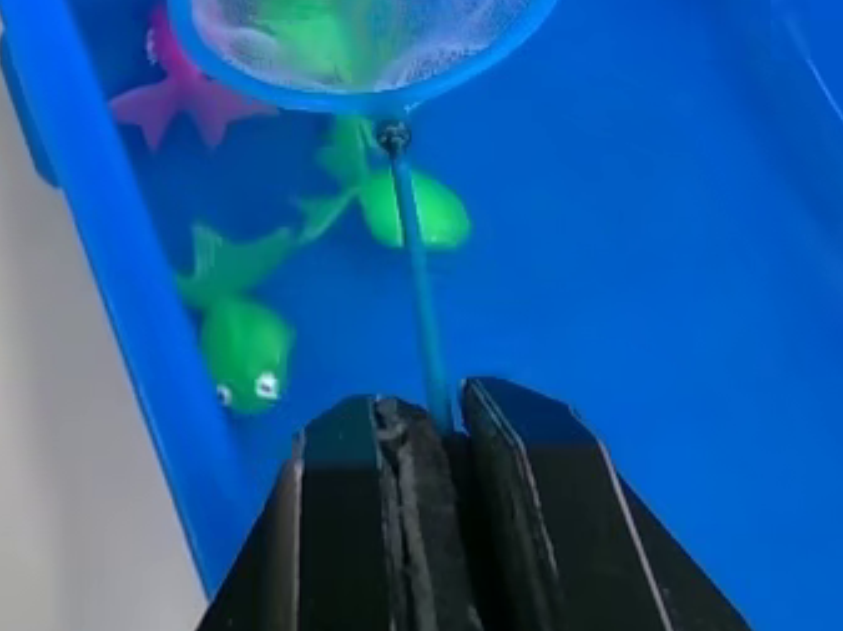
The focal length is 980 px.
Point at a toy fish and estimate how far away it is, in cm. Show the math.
Pixel: (243, 342)
Edges: (246, 298), (246, 412)
Span in pixels = 412 - 298 = 114 px
Actual span ≈ 2.3 cm
Distance = focal length × actual span / span in pixels = 980 × 2.3 / 114 = 19.8 cm
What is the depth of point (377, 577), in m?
0.063
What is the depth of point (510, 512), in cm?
6.8
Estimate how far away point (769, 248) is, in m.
0.230
